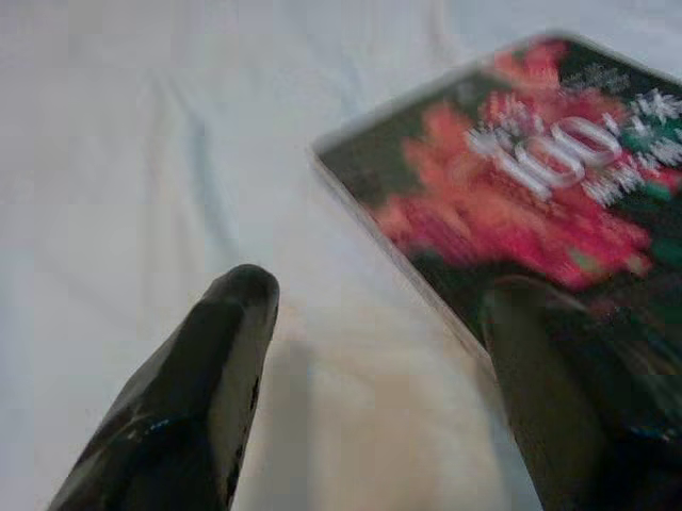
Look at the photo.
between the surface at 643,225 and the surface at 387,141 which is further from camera The surface at 387,141 is farther.
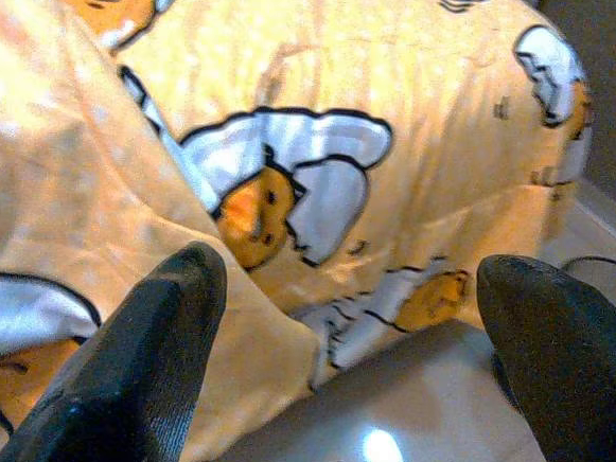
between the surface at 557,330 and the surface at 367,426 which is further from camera The surface at 367,426 is farther.
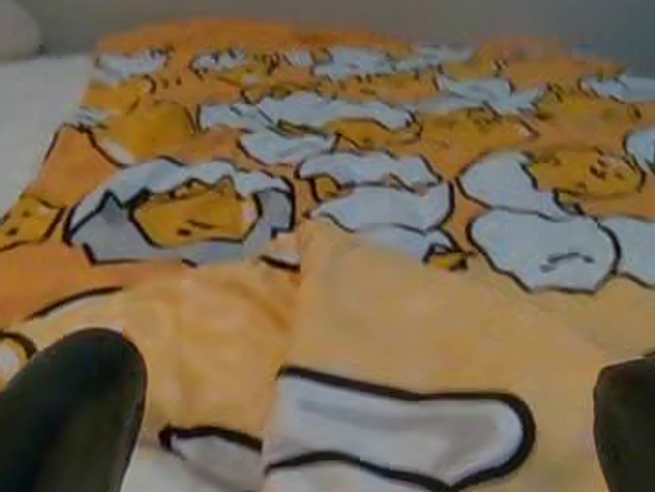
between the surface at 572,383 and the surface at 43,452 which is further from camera The surface at 572,383 is farther.
